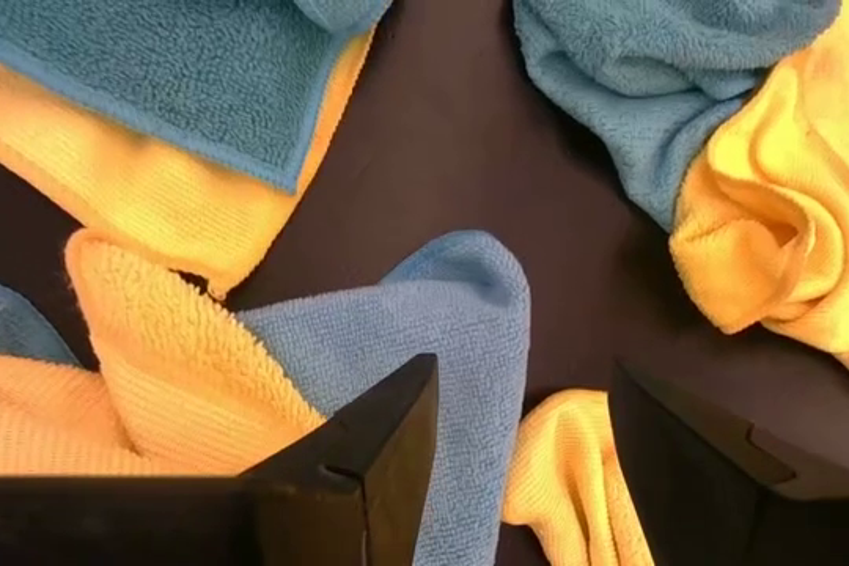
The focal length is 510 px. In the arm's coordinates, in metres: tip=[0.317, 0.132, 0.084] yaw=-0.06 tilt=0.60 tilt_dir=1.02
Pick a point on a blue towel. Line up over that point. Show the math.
Blue towel: pixel (447, 316)
Going straight down, the gripper lands at: (458, 370)
Offset right in the picture ≈ -0.003 m
Offset up in the picture ≈ 0.018 m
Picture right, in the arm's axes = (cos(yaw), sin(yaw)) = (cos(-0.06), sin(-0.06)) = (0.998, -0.060)
Picture up, in the arm's axes = (-sin(yaw), cos(yaw)) = (0.060, 0.998)
Move = offset right · picture right + offset up · picture up = -0.003 · (0.998, -0.060) + 0.018 · (0.060, 0.998) = (-0.002, 0.018) m
Goal = tip + move = (0.317, 0.132) + (-0.002, 0.018) = (0.315, 0.150) m
Length of the move = √((-0.002)² + 0.018²) = 0.018 m
Lined up before moving (within 0.02 m)? 0.018 < 0.02, so yes
